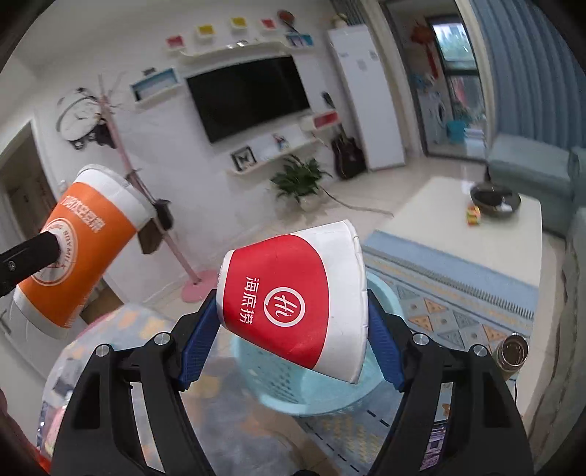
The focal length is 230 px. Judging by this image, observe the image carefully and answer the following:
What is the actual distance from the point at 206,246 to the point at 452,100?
4.24 m

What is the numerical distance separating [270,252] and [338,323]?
5.1 cm

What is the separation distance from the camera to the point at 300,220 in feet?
6.57

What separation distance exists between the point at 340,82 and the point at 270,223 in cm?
186.2

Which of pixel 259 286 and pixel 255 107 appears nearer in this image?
pixel 259 286

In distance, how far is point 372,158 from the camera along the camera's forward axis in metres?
2.35

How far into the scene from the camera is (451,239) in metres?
0.67

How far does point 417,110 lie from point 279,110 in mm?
1704

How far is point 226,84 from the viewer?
4.799ft

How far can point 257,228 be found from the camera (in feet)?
6.79

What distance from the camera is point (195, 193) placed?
165.5 centimetres

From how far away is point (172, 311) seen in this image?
1482mm

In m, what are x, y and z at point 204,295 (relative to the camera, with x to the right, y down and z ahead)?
(-0.632, 0.409, 1.501)

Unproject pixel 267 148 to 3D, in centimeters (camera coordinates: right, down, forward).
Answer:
(-22.6, -80.9, 191.8)

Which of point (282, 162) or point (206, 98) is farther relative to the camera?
point (282, 162)

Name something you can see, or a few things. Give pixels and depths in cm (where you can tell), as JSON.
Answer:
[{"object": "white coffee table", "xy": [476, 234], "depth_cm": 63.1}, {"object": "light blue plastic basket", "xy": [278, 381]}, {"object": "patterned rug", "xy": [458, 304], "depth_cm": 47.5}]

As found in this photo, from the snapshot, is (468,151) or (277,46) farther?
(468,151)

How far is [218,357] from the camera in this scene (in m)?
0.25
